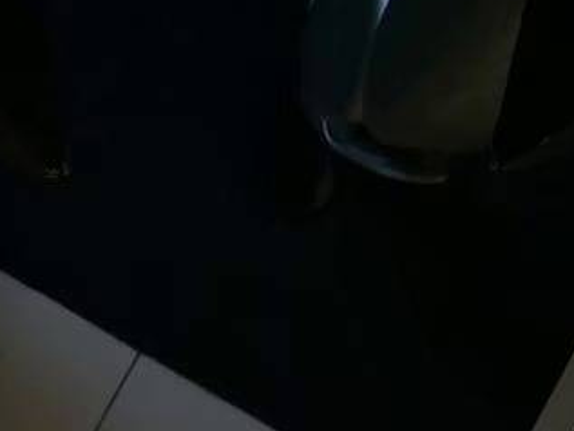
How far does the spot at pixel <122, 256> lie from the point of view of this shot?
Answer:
roughly 20.9 inches
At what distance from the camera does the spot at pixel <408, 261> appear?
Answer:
roughly 21.4 inches
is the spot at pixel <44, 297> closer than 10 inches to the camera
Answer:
no
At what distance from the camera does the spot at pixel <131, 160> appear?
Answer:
roughly 21.1 inches
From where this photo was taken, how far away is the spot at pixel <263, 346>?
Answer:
roughly 21.0 inches
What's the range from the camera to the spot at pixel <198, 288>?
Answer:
roughly 21.0 inches
